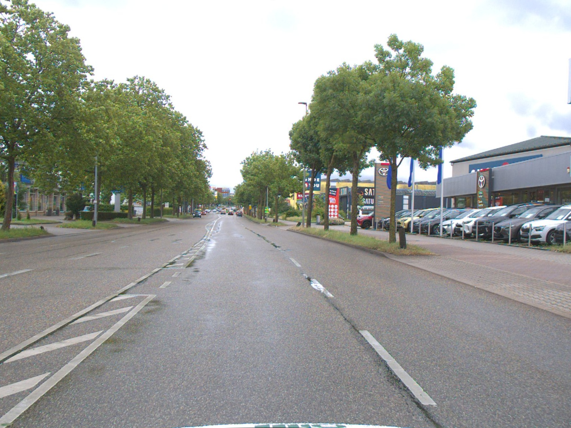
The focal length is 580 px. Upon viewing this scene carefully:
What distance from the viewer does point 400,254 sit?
19692mm

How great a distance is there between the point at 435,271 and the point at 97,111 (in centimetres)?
2385

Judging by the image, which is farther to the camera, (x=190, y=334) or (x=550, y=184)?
(x=550, y=184)

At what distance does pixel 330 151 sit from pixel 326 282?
24517mm

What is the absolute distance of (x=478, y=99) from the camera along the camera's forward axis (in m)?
21.7

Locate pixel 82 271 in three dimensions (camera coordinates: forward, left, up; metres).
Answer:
(13.93, 4.95, -1.35)

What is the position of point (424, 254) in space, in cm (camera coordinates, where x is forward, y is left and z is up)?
(1918, -459, -127)

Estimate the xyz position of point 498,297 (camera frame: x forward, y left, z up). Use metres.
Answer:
(10.28, -3.75, -1.40)

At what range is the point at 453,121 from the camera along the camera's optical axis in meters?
19.5

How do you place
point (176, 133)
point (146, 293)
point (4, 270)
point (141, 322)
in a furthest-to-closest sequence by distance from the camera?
point (176, 133) > point (4, 270) > point (146, 293) > point (141, 322)

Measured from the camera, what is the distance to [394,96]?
1868 cm

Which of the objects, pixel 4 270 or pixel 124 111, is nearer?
pixel 4 270

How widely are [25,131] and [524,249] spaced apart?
84.9 feet

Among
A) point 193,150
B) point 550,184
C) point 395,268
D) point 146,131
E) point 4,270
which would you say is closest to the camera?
point 4,270

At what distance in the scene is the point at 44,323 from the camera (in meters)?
7.57

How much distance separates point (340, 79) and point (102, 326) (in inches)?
604

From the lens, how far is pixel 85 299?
965 centimetres

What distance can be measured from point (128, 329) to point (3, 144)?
2836 centimetres

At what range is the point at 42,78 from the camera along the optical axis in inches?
1232

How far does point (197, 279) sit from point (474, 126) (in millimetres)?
13332

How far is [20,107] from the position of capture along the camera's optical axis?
3047 cm

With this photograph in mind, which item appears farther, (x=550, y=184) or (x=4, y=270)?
(x=550, y=184)

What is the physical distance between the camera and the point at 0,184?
53148 millimetres
